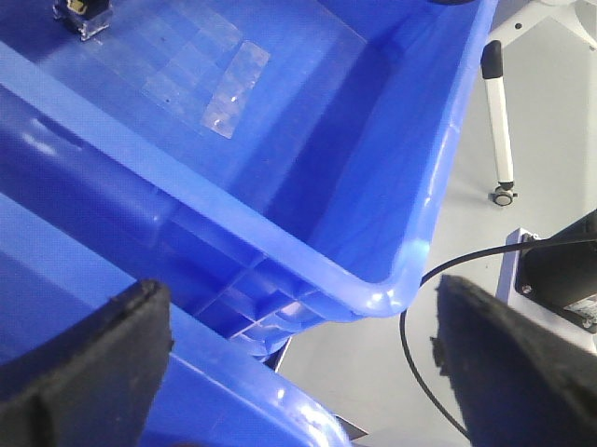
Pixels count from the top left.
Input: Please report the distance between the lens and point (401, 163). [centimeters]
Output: 30.8
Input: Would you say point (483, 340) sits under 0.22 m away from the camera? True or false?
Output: True.
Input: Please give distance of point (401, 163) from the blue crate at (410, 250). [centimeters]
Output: 10.1
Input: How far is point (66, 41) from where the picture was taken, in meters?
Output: 0.365
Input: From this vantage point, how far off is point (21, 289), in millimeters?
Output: 160
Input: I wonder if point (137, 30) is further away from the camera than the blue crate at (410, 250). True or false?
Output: True.
